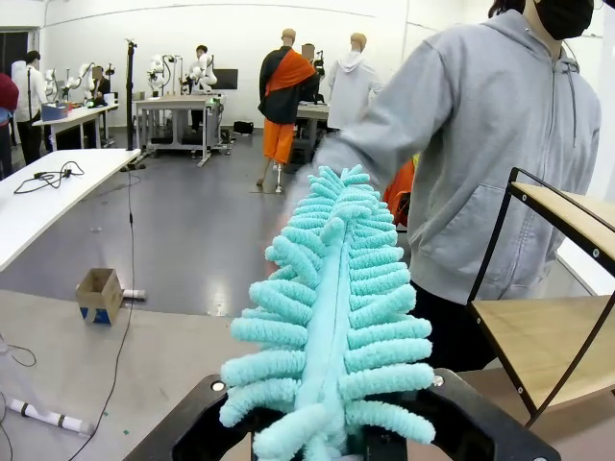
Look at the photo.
Guess how far the point at (586, 157) is from the lens. Use m. Return JSON.

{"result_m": 0.53}

depth of the point at (79, 380)
Use m. Return JSON.

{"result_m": 1.32}

Give me the depth of the point at (152, 423). Use m. Return JSON.

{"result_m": 1.23}

What's nearer the camera in this picture, the point at (137, 341) or the point at (399, 154)? Return JSON.

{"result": "point at (399, 154)"}

